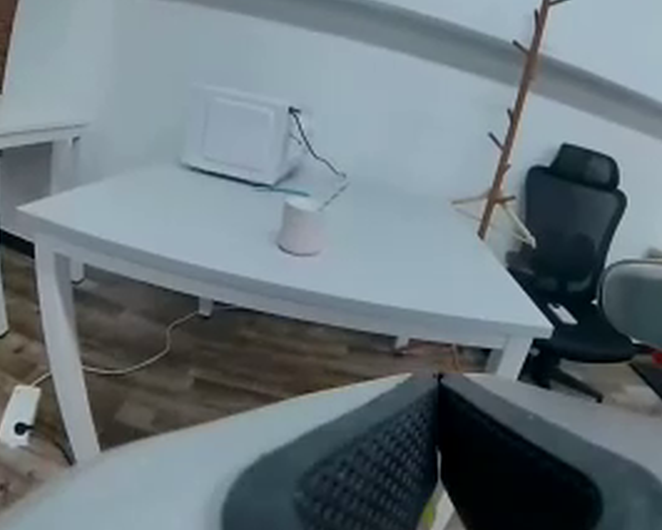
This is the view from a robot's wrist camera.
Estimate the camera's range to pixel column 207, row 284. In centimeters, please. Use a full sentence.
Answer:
In camera coordinates, pixel column 207, row 284 has a depth of 63.1 centimeters.
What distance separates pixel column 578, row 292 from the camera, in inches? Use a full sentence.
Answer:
Pixel column 578, row 292 sits 59.7 inches from the camera.
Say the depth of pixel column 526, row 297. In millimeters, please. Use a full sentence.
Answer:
In this image, the depth of pixel column 526, row 297 is roughly 716 millimeters.
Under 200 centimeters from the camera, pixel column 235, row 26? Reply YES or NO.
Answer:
YES
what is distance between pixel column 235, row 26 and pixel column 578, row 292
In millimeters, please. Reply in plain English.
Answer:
Straight-line distance, pixel column 235, row 26 to pixel column 578, row 292: 1971 millimeters.
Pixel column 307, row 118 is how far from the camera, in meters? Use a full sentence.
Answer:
Pixel column 307, row 118 sits 1.260 meters from the camera.
